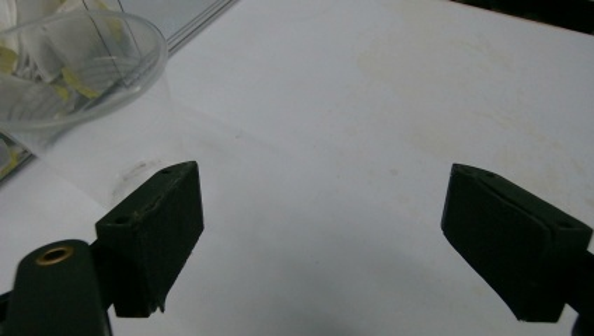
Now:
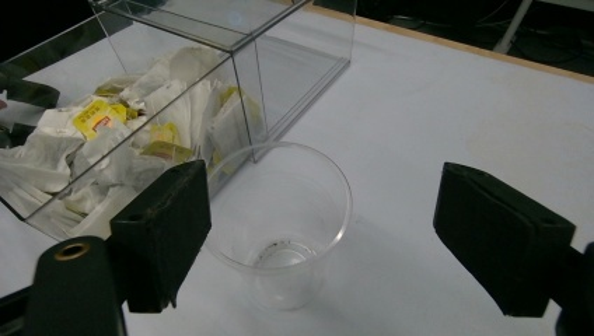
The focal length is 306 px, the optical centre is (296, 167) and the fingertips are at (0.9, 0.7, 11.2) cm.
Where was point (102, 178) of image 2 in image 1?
out of view
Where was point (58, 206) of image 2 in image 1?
out of view
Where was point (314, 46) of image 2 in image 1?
out of view
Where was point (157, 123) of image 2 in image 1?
out of view
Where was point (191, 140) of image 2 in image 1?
[19, 44]
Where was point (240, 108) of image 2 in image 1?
[85, 12]
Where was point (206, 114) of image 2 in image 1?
[36, 12]
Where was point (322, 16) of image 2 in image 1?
out of view
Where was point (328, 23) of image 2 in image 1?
out of view
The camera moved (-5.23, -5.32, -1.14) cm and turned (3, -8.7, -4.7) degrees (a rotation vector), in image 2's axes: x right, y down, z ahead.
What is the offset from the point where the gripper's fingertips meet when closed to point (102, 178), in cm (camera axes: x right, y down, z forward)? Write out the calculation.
In image 1: out of view, so can't triangulate
Depth ~ 15.2 cm
Right of the camera = (x - centre x) * depth / focal length = (102 - 296) * 15.2 / 306 = -9.6 cm
Down from the camera = (y - centre y) * depth / focal length = (178 - 167) * 15.2 / 306 = 0.5 cm
Offset = (right, down, depth) - fingertips = (-9.6, 0.5, 15.2) - (0.9, 0.7, 11.2) = (-10.5, -0.2, 4.0) cm
Between the fingers? no
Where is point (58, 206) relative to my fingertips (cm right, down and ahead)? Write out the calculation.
In image 1: out of view, so can't triangulate
Depth ~ 13.6 cm
Right of the camera = (x - centre x) * depth / focal length = (58 - 296) * 13.6 / 306 = -10.6 cm
Down from the camera = (y - centre y) * depth / focal length = (206 - 167) * 13.6 / 306 = 1.7 cm
Offset = (right, down, depth) - fingertips = (-10.6, 1.7, 13.6) - (0.9, 0.7, 11.2) = (-11.5, 1.0, 2.4) cm
Between the fingers? no
